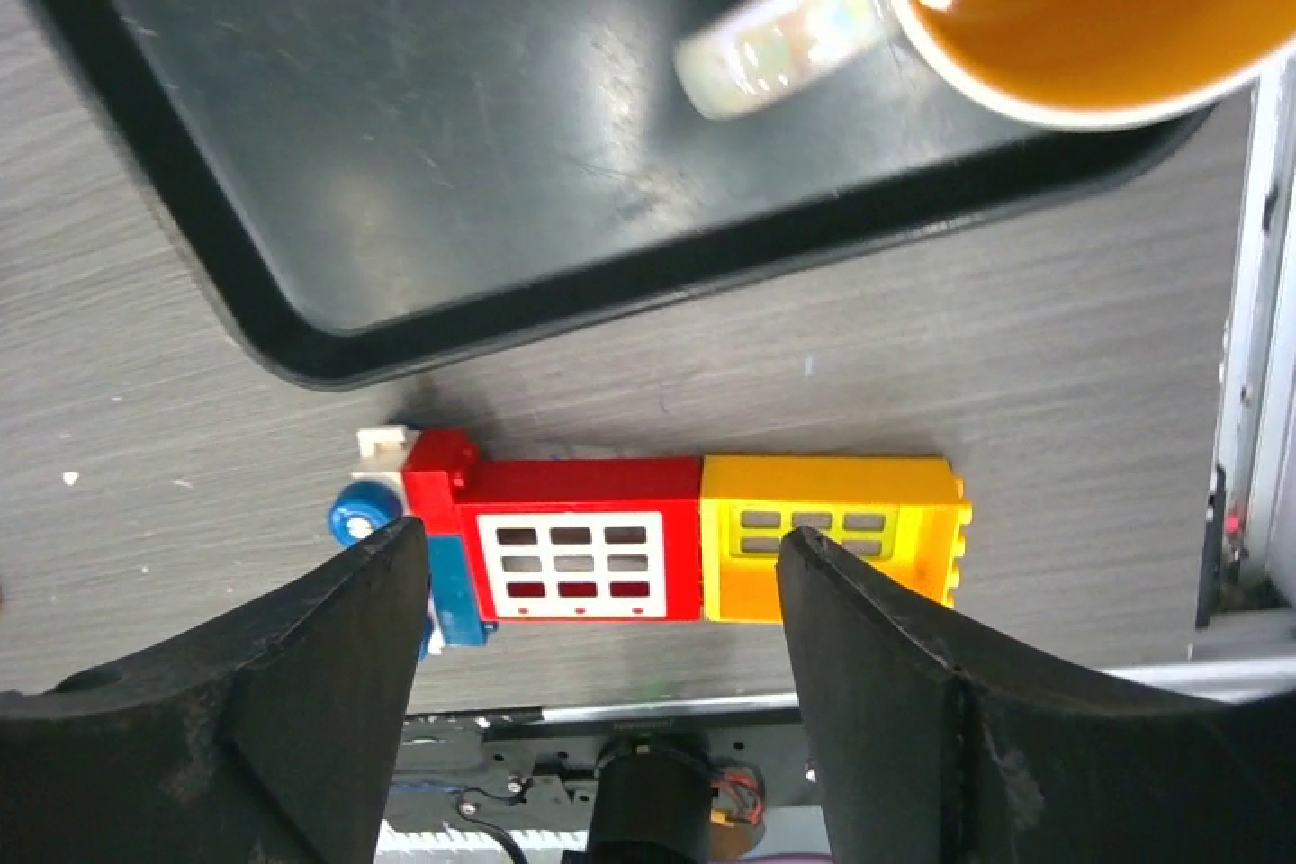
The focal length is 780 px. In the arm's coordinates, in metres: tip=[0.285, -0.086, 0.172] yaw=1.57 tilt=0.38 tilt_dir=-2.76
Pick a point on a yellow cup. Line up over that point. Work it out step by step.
Yellow cup: pixel (1149, 80)
Where the gripper would land: (667, 295)
Error right in the picture ~ 0.100 m
Error up in the picture ~ 0.076 m
Picture right, in the arm's axes = (cos(yaw), sin(yaw)) = (cos(1.57), sin(1.57)) = (0.001, 1.000)
Picture up, in the arm's axes = (-sin(yaw), cos(yaw)) = (-1.000, 0.001)
Move = error right * picture right + error up * picture up = 0.100 * (0.001, 1.000) + 0.076 * (-1.000, 0.001) = (-0.076, 0.100) m
Target = tip + move = (0.285, -0.086) + (-0.076, 0.100) = (0.209, 0.014) m
Distance to move = sqrt((-0.076)**2 + 0.100**2) = 0.126 m
Lined up to begin with (within 0.02 m)? 0.126 >= 0.02, so no
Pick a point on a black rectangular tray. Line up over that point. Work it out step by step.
Black rectangular tray: pixel (449, 180)
Where the gripper would land: (667, 295)
Error right in the picture ~ -0.083 m
Error up in the picture ~ 0.032 m
Picture right, in the arm's axes = (cos(yaw), sin(yaw)) = (cos(1.57), sin(1.57)) = (0.001, 1.000)
Picture up, in the arm's axes = (-sin(yaw), cos(yaw)) = (-1.000, 0.001)
Move = error right * picture right + error up * picture up = -0.083 * (0.001, 1.000) + 0.032 * (-1.000, 0.001) = (-0.032, -0.083) m
Target = tip + move = (0.285, -0.086) + (-0.032, -0.083) = (0.253, -0.169) m
Distance to move = sqrt((-0.032)**2 + (-0.083)**2) = 0.089 m
Lined up to begin with (within 0.02 m)? 0.089 >= 0.02, so no
